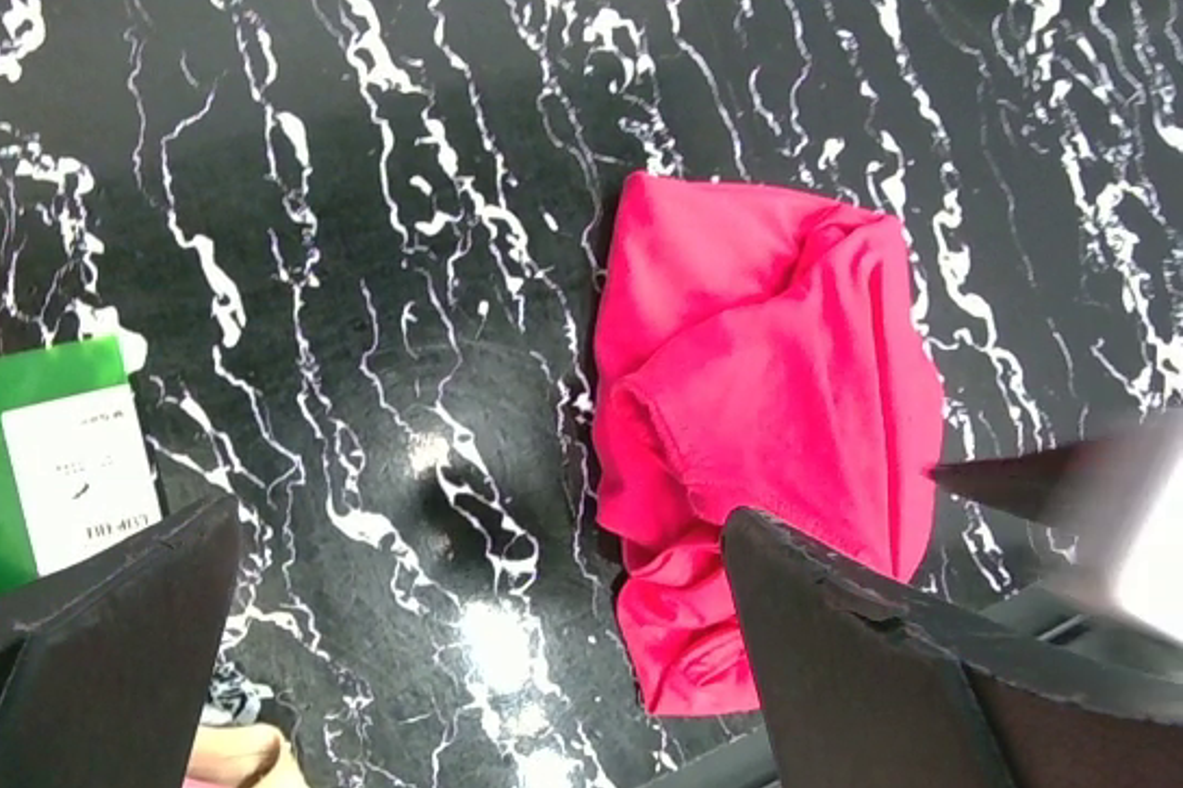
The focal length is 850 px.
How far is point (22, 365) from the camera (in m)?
0.355
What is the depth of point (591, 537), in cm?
43.2
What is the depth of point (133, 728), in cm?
10.5
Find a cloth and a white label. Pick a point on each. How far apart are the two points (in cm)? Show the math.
Cloth: at (771, 383), depth ≈ 40.8 cm
White label: at (77, 448), depth ≈ 35.5 cm
Difference across the image ≈ 31.1 cm
Depth difference = 40.8 − 35.5 = 5.3 cm
Straight-line distance = √(difference across the image² + depth difference²) = √(31.1² + 5.3²) = 31.5 cm
